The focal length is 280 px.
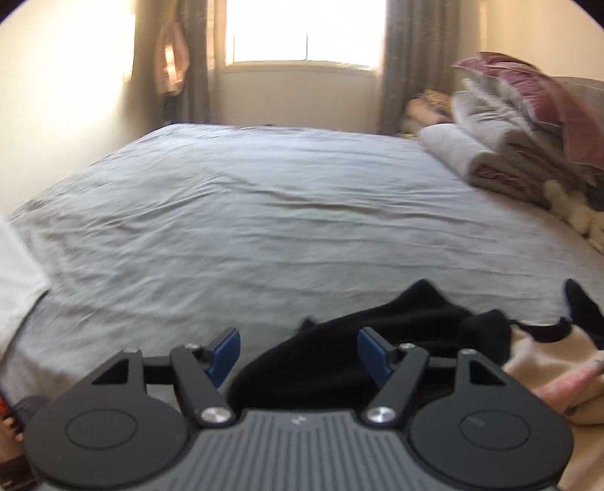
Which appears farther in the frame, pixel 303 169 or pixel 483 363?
pixel 303 169

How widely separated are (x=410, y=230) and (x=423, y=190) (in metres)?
0.262

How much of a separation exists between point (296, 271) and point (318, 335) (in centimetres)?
13.4

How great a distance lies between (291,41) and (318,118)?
82.0 cm

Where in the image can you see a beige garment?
[544, 362]

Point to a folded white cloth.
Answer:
[14, 291]

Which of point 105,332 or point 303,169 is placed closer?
point 105,332

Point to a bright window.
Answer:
(305,30)

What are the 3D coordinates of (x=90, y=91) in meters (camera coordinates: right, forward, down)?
(-1.403, 1.226, -1.177)

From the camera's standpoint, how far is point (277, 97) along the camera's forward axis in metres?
2.197

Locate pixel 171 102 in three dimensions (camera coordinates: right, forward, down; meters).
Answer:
(-1.128, 2.025, -1.459)

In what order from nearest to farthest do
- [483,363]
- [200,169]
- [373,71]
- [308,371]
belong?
[483,363] → [308,371] → [200,169] → [373,71]

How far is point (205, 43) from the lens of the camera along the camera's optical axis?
69.35 inches

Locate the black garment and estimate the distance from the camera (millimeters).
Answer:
[410,320], 249 millimeters

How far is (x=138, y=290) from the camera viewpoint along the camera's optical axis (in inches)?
11.40

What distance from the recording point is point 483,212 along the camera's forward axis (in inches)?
21.93

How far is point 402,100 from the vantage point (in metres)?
2.011

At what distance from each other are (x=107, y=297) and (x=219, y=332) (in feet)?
0.506

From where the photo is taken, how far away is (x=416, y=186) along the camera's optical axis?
662 millimetres

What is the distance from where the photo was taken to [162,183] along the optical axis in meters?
0.605

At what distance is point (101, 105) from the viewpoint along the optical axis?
138.4 centimetres

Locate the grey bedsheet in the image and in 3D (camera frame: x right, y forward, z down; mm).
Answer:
[264,211], at (-59, 479, -94)
